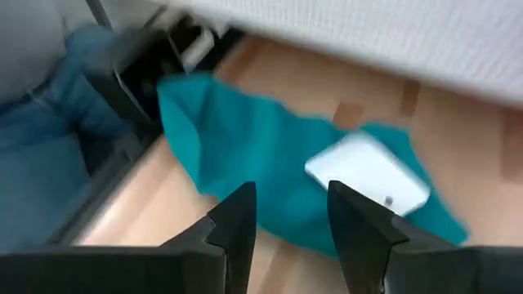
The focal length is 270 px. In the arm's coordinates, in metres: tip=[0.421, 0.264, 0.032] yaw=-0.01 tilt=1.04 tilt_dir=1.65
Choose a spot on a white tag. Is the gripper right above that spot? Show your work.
White tag: at (368, 173)
Where the gripper would land: (292, 204)
Gap right in the picture ≈ 0.035 m
Gap up in the picture ≈ 0.012 m
Picture right, in the arm's axes = (cos(yaw), sin(yaw)) = (cos(-0.01), sin(-0.01)) = (1.000, -0.010)
Picture up, in the arm's axes = (-sin(yaw), cos(yaw)) = (0.010, 1.000)
Move = gap right × picture right + gap up × picture up = 0.035 × (1.000, -0.010) + 0.012 × (0.010, 1.000) = (0.035, 0.012) m
Target = tip + move = (0.421, 0.264) + (0.035, 0.012) = (0.456, 0.276) m
Length of the move = √(0.035² + 0.012²) = 0.037 m
Lined up (within 0.02 m)? 0.037 ≥ 0.02, so no
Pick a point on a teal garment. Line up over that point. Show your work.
Teal garment: at (245, 155)
Where the gripper would land: (292, 204)
Gap right in the picture ≈ -0.022 m
Gap up in the picture ≈ 0.031 m
Picture right, in the arm's axes = (cos(yaw), sin(yaw)) = (cos(-0.01), sin(-0.01)) = (1.000, -0.010)
Picture up, in the arm's axes = (-sin(yaw), cos(yaw)) = (0.010, 1.000)
Move = gap right × picture right + gap up × picture up = -0.022 × (1.000, -0.010) + 0.031 × (0.010, 1.000) = (-0.022, 0.031) m
Target = tip + move = (0.421, 0.264) + (-0.022, 0.031) = (0.399, 0.295) m
Length of the move = √((-0.022)² + 0.031²) = 0.038 m
Lined up before moving (within 0.02 m)? 0.038 ≥ 0.02, so no
